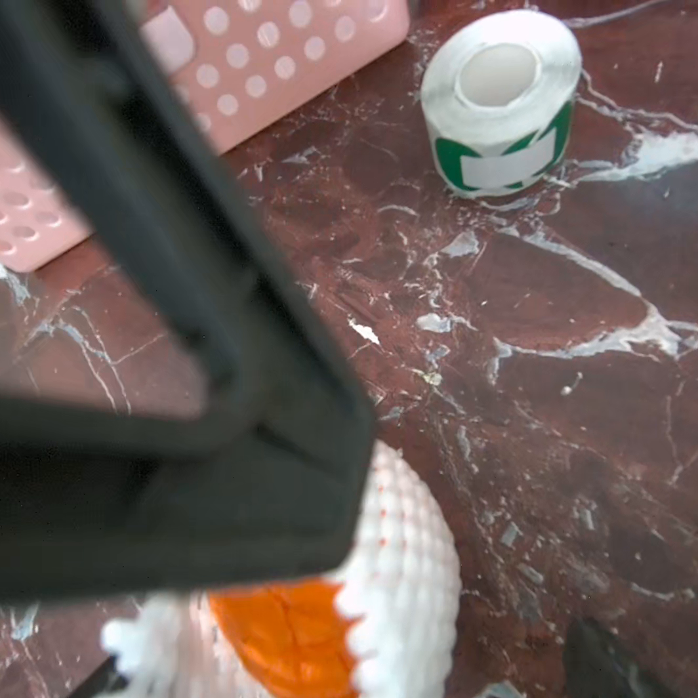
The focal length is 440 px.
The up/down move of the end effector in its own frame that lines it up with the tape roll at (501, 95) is 10 centimetres up.
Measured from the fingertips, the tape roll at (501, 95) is 17 centimetres away.
